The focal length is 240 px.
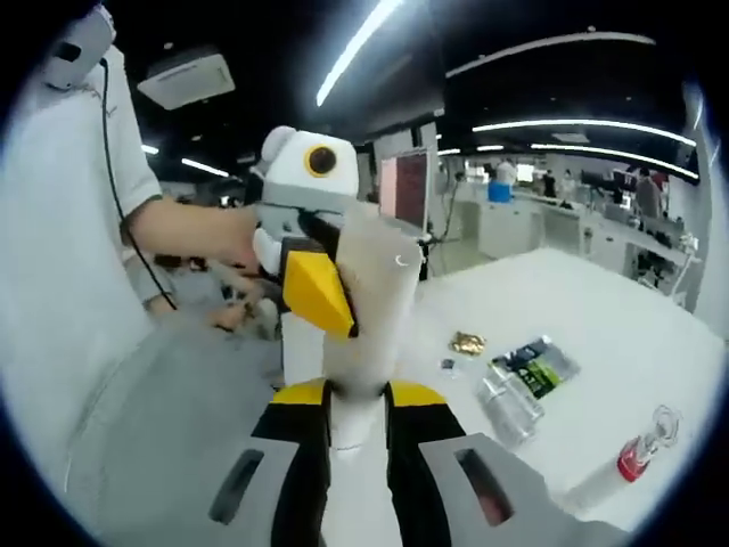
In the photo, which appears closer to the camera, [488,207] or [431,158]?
[431,158]

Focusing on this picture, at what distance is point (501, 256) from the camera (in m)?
2.526

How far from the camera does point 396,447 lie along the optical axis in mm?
66

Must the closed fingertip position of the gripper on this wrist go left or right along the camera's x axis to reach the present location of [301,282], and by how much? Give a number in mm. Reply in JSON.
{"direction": "left", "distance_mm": 39}

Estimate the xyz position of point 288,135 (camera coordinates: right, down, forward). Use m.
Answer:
(-0.059, -0.116, 0.170)

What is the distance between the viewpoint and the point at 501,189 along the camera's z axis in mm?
2554

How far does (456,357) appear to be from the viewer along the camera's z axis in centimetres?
38.3

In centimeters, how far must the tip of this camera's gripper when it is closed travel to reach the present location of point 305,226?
13.0

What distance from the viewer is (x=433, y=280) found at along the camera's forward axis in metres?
0.694

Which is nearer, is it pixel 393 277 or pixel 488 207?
pixel 393 277

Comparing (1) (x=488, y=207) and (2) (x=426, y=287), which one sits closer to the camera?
(2) (x=426, y=287)

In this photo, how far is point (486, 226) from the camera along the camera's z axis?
105.52 inches

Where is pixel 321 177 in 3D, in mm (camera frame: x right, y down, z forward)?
(-31, -78, 179)

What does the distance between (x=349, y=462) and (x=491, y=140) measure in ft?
18.451

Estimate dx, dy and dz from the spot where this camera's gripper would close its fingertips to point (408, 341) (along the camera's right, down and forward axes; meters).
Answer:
(0.080, 0.071, 0.316)

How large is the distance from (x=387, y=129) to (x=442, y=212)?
10.657ft

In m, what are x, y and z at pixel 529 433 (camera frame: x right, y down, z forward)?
(0.204, 0.192, 0.190)

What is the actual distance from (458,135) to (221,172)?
4950 millimetres

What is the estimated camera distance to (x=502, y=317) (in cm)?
47.1

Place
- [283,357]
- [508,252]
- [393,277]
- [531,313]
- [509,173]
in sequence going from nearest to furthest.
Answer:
[393,277] → [283,357] → [531,313] → [508,252] → [509,173]

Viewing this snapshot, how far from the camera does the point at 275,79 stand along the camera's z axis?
6.948 ft

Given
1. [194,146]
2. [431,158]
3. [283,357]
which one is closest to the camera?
[283,357]

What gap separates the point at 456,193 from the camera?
328.3 centimetres

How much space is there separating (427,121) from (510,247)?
96.73 inches

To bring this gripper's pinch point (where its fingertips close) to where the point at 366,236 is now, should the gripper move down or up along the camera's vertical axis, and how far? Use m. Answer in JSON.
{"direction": "up", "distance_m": 0.071}

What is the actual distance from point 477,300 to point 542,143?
5.053 meters

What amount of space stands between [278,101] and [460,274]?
137.72 inches
